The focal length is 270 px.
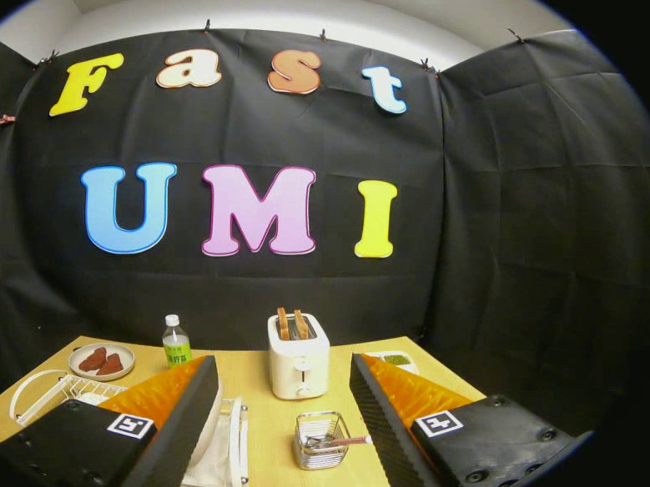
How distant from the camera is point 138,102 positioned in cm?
59.6

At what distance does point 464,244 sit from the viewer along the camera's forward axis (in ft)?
3.23

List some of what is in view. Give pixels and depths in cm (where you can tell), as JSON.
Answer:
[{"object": "white wire dish rack", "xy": [61, 392]}, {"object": "white plate", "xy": [209, 434]}, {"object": "white rack tray", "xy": [229, 459]}, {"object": "green label", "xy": [175, 342], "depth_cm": 46.9}, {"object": "small wire basket", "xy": [322, 432]}, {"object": "white toaster", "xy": [298, 357], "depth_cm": 47.6}]

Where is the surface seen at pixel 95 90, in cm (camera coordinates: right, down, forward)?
(-75.1, -62.3, 52.4)

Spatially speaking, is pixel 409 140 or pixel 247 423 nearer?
pixel 247 423

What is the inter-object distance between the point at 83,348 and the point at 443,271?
4.330ft

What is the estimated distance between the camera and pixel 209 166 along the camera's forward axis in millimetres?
704

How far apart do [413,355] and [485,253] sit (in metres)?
0.51

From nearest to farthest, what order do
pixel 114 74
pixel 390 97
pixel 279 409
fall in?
pixel 279 409, pixel 114 74, pixel 390 97

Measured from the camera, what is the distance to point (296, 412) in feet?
1.50

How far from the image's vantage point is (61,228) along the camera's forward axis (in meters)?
0.55

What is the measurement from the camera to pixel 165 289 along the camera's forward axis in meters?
0.69

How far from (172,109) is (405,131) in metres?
0.83

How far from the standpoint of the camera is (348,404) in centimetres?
49.3

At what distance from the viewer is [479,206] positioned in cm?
92.5

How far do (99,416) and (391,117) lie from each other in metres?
1.13

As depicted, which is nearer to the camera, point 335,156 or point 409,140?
point 335,156

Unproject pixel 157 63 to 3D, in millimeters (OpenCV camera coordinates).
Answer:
(-537, -721, 594)
